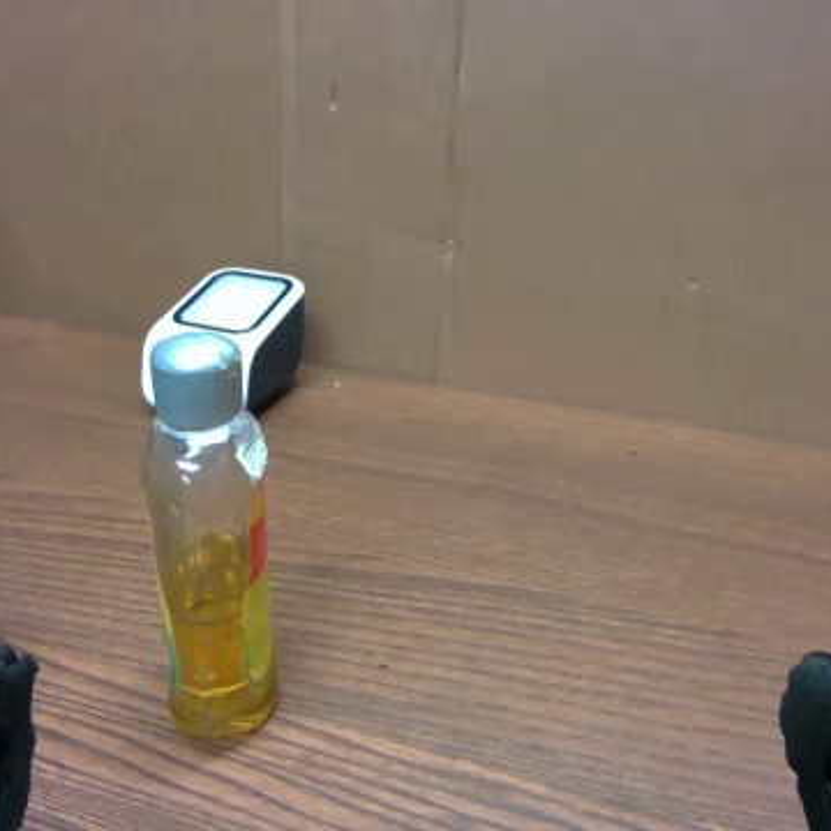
**Question:** The distance from the gripper fingertips to the silver cap at (x=195, y=358) is what? In cm, please. Digits only.
**Answer:** 18.5

**Question:** Is the tool tip left of the bottle at (x=206, y=460)? True or false?
**Answer:** False.

**Question:** In the direction the gripper is pointing, how far off is the bottle at (x=206, y=460)? In cm, please. Digits only.
**Answer:** 16.0

